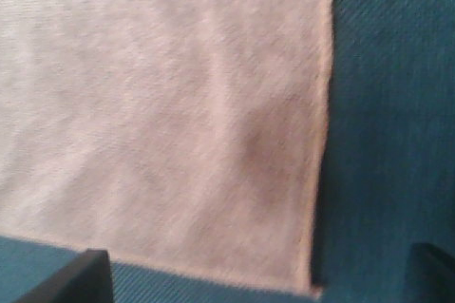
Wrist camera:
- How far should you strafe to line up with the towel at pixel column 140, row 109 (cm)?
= left 4.3
